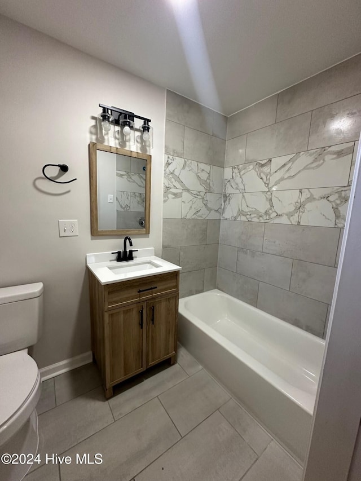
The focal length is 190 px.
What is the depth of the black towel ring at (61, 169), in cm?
141.5
